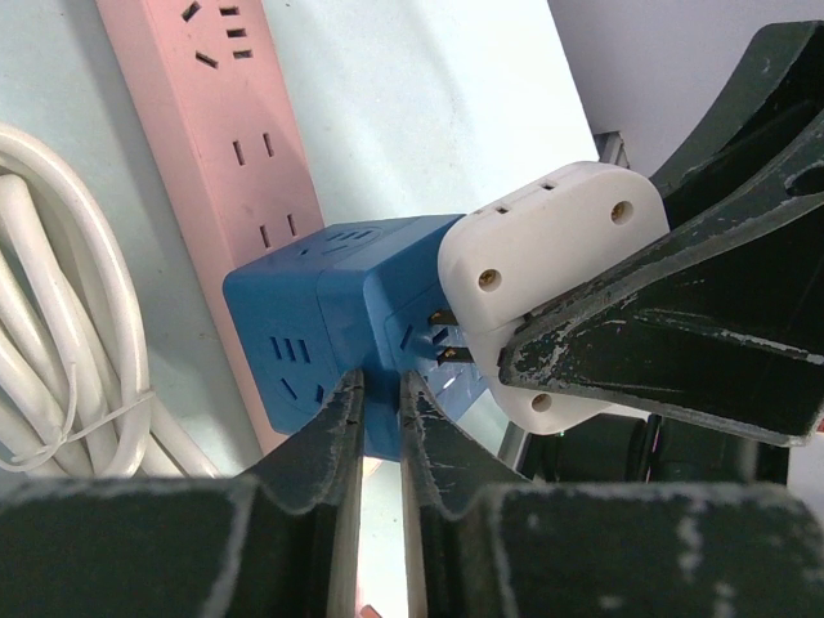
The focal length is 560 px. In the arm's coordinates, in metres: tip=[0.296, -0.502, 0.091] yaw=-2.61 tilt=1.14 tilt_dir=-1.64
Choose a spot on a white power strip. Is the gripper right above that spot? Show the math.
White power strip: pixel (546, 237)
Where the gripper would land: (290, 370)
Error right in the picture ≈ 0.012 m
Error up in the picture ≈ 0.036 m
Picture right, in the arm's axes = (cos(yaw), sin(yaw)) = (cos(-2.61), sin(-2.61)) = (-0.862, -0.507)
Picture up, in the arm's axes = (-sin(yaw), cos(yaw)) = (0.507, -0.862)
Move = error right × picture right + error up × picture up = 0.012 × (-0.862, -0.507) + 0.036 × (0.507, -0.862) = (0.008, -0.037) m
Goal = tip + move = (0.296, -0.502) + (0.008, -0.037) = (0.304, -0.539) m
Distance to move = √(0.008² + (-0.037)²) = 0.038 m
Lined up (within 0.02 m)? 0.038 ≥ 0.02, so no
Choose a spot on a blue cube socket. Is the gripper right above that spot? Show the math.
Blue cube socket: pixel (334, 301)
Where the gripper would land: (290, 370)
Error right in the picture ≈ -0.011 m (measured parallel to the ground, though from here the point appears right of the landing spot)
Error up in the picture ≈ 0.021 m
Picture right, in the arm's axes = (cos(yaw), sin(yaw)) = (cos(-2.61), sin(-2.61)) = (-0.862, -0.507)
Picture up, in the arm's axes = (-sin(yaw), cos(yaw)) = (0.507, -0.862)
Move = error right × picture right + error up × picture up = -0.011 × (-0.862, -0.507) + 0.021 × (0.507, -0.862) = (0.020, -0.013) m
Goal = tip + move = (0.296, -0.502) + (0.020, -0.013) = (0.316, -0.515) m
Distance to move = √(0.020² + (-0.013)²) = 0.024 m
Lined up (within 0.02 m)? 0.024 ≥ 0.02, so no
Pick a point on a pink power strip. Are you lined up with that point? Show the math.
Pink power strip: pixel (193, 48)
Where the gripper would land: (290, 370)
Error right in the picture ≈ -0.023 m
Error up in the picture ≈ 0.096 m
Picture right, in the arm's axes = (cos(yaw), sin(yaw)) = (cos(-2.61), sin(-2.61)) = (-0.862, -0.507)
Picture up, in the arm's axes = (-sin(yaw), cos(yaw)) = (0.507, -0.862)
Move = error right × picture right + error up × picture up = -0.023 × (-0.862, -0.507) + 0.096 × (0.507, -0.862) = (0.068, -0.071) m
Goal = tip + move = (0.296, -0.502) + (0.068, -0.071) = (0.364, -0.573) m
Distance to move = √(0.068² + (-0.071)²) = 0.098 m
Lined up (within 0.02 m)? 0.098 ≥ 0.02, so no
